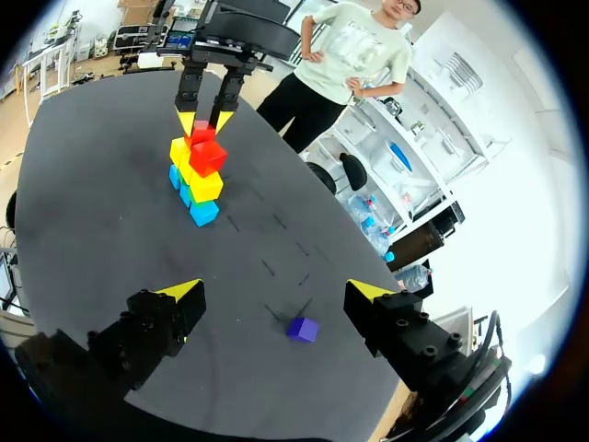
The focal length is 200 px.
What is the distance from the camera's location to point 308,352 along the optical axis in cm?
24.7

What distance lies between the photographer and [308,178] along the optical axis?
1.612 ft

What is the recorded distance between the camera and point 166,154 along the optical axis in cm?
30.3

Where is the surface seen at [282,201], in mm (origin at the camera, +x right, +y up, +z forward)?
(3, 27, 395)

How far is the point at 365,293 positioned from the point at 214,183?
7.67 inches

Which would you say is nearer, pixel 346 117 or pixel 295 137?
pixel 295 137

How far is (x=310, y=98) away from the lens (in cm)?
80.9

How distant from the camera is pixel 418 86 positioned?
3.682 feet

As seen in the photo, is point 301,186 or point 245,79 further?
point 245,79

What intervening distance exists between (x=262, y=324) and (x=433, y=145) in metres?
1.466

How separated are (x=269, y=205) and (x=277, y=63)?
397.9 cm

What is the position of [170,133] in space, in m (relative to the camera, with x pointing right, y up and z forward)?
(-0.231, 0.170, 0.332)

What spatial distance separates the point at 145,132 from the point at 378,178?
146.8 cm

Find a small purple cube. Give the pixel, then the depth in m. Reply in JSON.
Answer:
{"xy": [303, 328], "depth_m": 0.236}

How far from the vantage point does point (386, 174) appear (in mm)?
1296

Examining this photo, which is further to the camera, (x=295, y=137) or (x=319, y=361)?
(x=295, y=137)

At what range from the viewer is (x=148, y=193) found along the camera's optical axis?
0.822ft

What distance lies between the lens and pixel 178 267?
22.5cm
